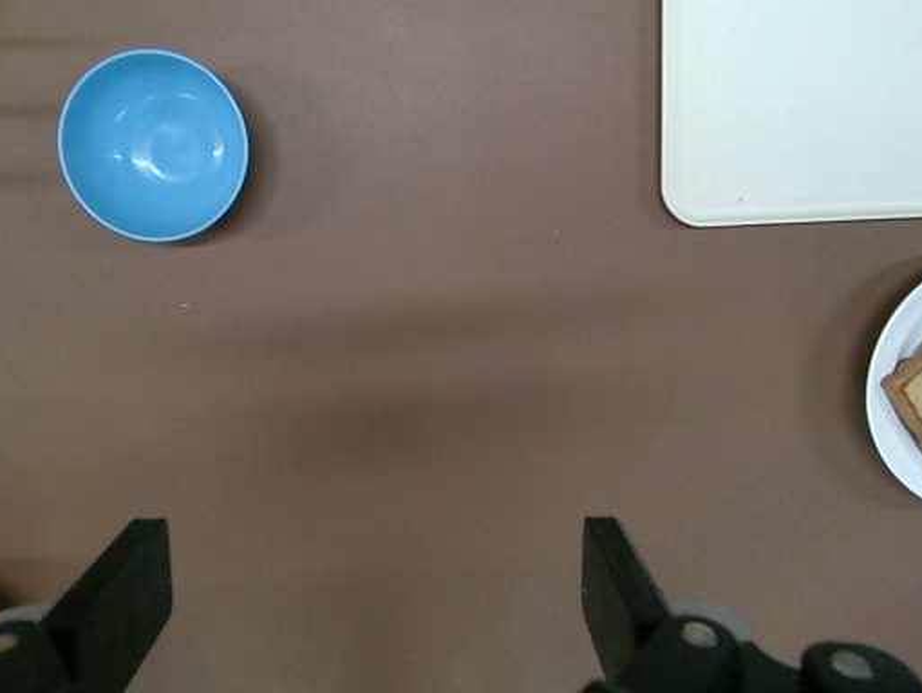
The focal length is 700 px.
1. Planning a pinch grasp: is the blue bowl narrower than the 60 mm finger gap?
no
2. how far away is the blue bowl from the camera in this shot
530 mm
